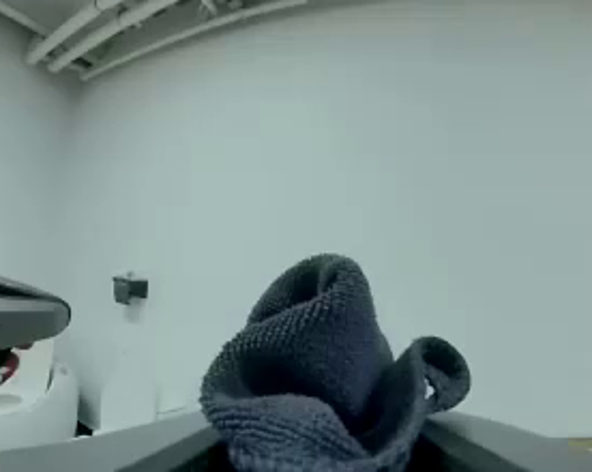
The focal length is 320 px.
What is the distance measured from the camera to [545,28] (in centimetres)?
94.4

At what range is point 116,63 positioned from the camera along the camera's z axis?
1.96 metres

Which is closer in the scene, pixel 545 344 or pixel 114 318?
pixel 545 344

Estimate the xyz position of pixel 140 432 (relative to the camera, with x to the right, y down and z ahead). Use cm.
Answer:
(-4.5, 5.5, 8.0)

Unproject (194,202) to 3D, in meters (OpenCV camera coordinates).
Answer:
(-0.485, -0.158, 1.521)

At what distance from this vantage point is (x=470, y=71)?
1.06 m

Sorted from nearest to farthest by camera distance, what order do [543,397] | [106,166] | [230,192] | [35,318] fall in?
[35,318] → [543,397] → [230,192] → [106,166]

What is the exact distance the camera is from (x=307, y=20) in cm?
140.5

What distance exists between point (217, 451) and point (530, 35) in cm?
155.0

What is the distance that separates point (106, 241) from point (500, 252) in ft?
6.48

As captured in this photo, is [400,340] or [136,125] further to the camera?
[136,125]

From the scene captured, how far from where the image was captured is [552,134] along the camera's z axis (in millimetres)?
910

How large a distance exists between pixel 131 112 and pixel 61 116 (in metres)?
0.81

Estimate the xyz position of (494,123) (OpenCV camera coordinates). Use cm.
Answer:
(70.3, -41.1, 100.3)

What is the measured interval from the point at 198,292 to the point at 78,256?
106.4 cm

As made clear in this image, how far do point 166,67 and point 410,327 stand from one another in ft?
6.28

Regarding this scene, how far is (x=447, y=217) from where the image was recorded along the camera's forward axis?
104.0 cm

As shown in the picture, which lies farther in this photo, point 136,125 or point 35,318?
point 136,125

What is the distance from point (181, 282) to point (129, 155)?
0.86m

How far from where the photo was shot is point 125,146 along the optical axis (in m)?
1.82

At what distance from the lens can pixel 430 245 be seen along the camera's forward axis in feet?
3.45

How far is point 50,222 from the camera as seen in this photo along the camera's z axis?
81.87 inches

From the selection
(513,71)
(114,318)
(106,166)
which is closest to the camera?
(513,71)
